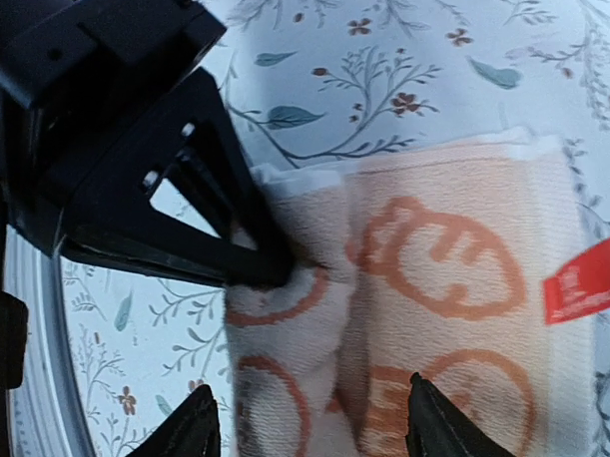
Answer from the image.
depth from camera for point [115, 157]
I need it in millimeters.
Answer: 73mm
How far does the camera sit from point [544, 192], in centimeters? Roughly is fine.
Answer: 11cm
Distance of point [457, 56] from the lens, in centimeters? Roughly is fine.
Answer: 14cm
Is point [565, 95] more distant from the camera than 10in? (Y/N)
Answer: N
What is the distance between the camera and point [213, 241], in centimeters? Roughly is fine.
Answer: 10cm
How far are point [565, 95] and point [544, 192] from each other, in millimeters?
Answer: 57mm
